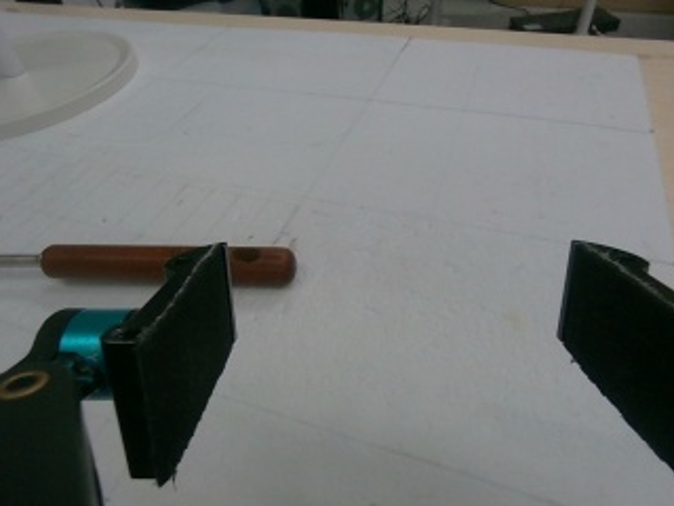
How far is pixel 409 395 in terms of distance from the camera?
179 millimetres

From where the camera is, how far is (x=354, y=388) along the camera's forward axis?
0.183m

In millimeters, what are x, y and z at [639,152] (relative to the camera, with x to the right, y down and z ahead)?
(189, -62, 278)

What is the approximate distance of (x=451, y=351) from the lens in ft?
0.629

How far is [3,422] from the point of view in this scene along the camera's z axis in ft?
0.177

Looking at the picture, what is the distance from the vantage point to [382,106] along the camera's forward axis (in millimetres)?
343

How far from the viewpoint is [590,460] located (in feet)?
0.512

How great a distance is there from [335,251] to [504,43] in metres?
0.311

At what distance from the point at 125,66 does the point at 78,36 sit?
0.381 ft

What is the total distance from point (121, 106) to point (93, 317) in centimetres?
35.5

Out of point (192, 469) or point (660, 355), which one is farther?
point (192, 469)

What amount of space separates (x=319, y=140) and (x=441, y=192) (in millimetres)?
99

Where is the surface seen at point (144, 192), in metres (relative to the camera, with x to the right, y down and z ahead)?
(-0.121, -0.038, 0.290)

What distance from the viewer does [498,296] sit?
21.0 cm

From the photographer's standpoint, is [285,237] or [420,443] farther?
[285,237]

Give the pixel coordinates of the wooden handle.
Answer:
[156,262]

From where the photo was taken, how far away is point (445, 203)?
259 millimetres

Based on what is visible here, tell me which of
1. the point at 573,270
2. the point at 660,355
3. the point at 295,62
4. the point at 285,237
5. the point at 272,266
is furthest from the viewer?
the point at 295,62
